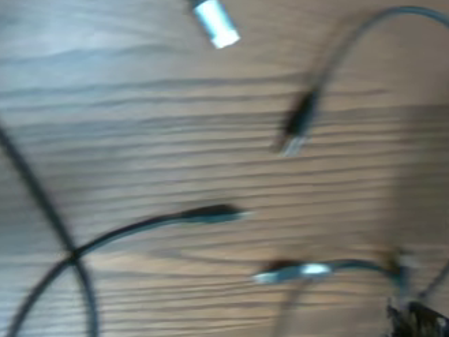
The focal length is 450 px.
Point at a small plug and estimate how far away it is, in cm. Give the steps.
Pixel: (292, 139)
Edge pixels: (285, 156), (310, 91)
Apparent size = sqrt((310 - 285)**2 + (156 - 91)**2) = 70 px
Actual size ~ 4.5 cm
Distance = focal length * actual size / apparent size = 450 * 4.5 / 70 = 28.9 cm
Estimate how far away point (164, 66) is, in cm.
24.3
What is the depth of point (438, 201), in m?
0.37
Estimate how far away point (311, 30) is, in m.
0.28
